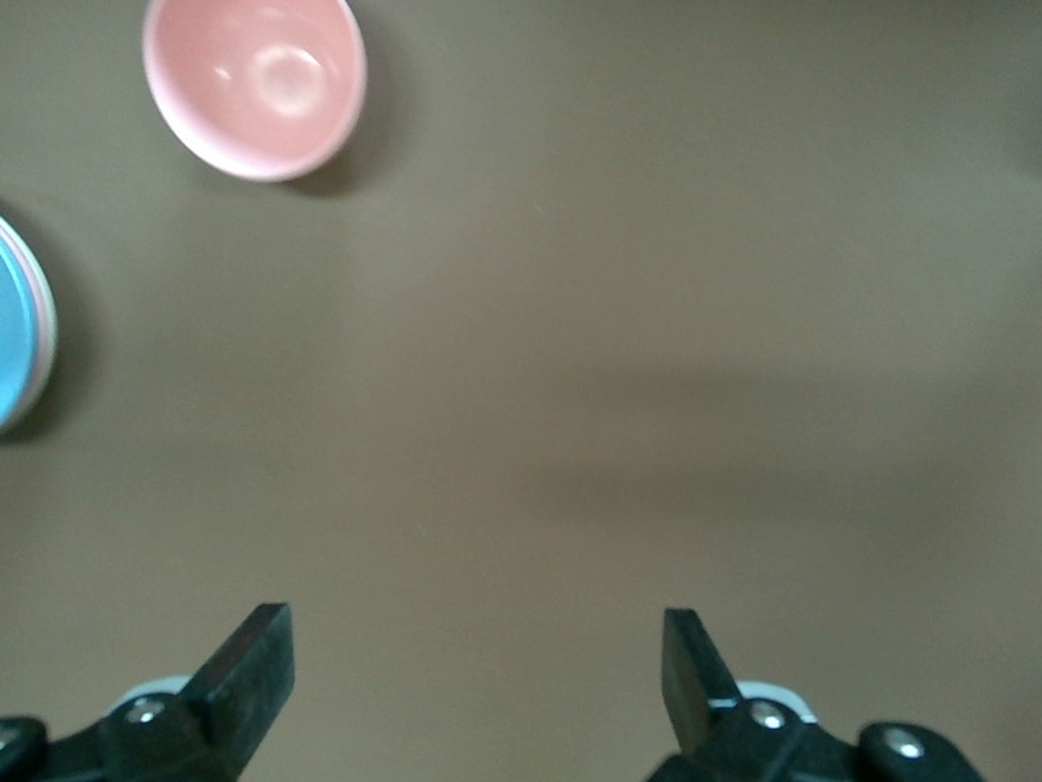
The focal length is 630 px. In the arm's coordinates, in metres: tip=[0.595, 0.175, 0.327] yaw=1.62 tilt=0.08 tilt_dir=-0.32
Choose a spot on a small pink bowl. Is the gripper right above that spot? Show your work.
Small pink bowl: at (254, 80)
Where the gripper would land: (518, 390)
Error right in the image ≈ -0.179 m
Error up in the image ≈ 0.223 m
Image right, in the arm's axes = (cos(yaw), sin(yaw)) = (cos(1.62), sin(1.62)) = (-0.049, 0.999)
Image up, in the arm's axes = (-sin(yaw), cos(yaw)) = (-0.999, -0.049)
Move = error right * image right + error up * image up = -0.179 * (-0.049, 0.999) + 0.223 * (-0.999, -0.049) = (-0.214, -0.190) m
Goal = tip + move = (0.595, 0.175) + (-0.214, -0.190) = (0.381, -0.015) m
Distance to move = sqrt((-0.214)^2 + (-0.190)^2) = 0.286 m
Lined up (within 0.02 m)? 0.286 >= 0.02, so no
